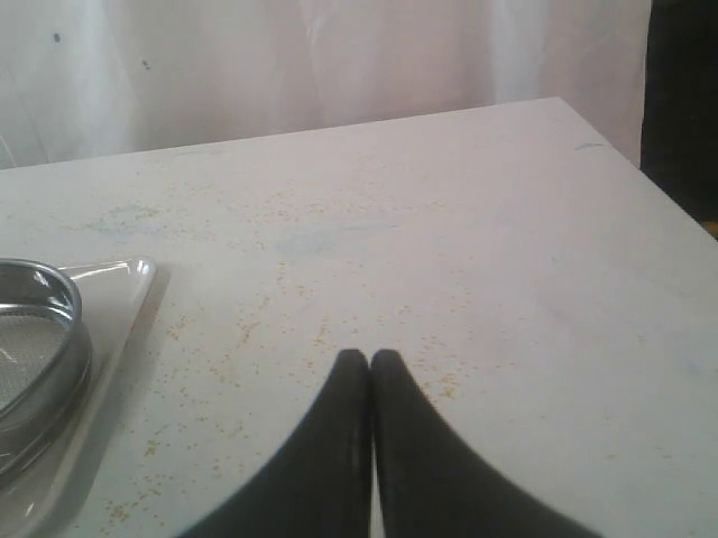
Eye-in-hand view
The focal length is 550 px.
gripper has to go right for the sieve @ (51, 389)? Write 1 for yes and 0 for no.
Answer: 0
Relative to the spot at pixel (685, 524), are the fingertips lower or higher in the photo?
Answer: higher
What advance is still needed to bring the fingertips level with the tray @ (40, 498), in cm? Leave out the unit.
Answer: 12.8
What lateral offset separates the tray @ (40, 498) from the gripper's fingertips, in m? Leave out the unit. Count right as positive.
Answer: -0.166
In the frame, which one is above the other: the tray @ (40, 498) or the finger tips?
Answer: the finger tips
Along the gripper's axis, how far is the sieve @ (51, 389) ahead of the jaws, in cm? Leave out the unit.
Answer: 15.3
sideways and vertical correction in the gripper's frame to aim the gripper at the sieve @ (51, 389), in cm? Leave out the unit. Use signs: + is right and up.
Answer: -16.3, -10.2
